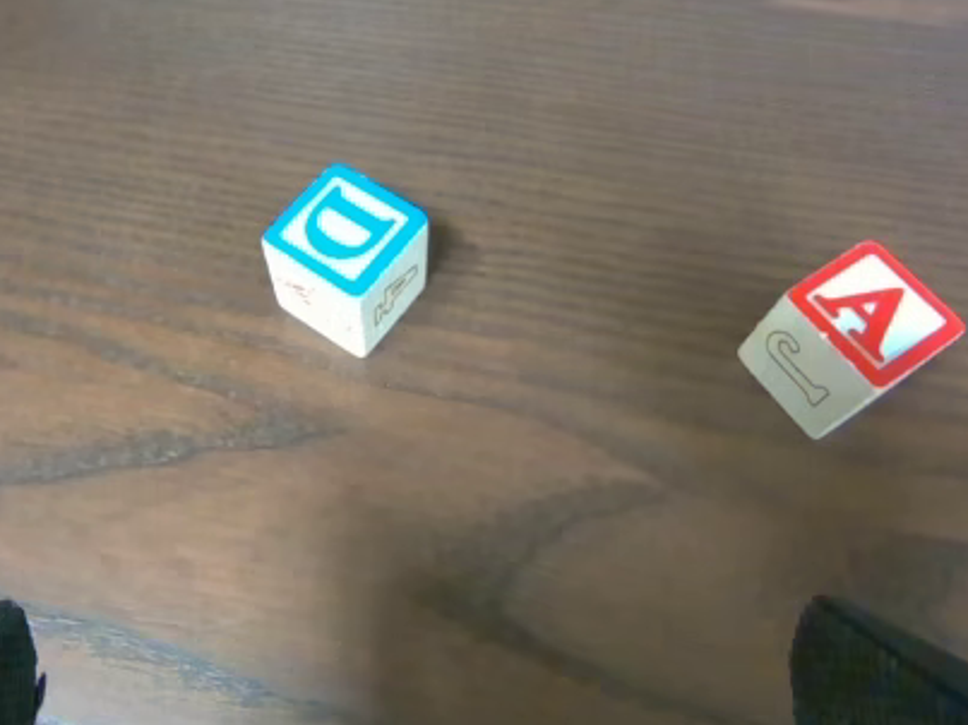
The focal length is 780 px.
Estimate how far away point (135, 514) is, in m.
0.18
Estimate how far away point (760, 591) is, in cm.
17.4
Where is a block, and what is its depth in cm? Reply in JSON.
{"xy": [858, 322], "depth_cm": 17.2}
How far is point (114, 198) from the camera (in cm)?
22.3
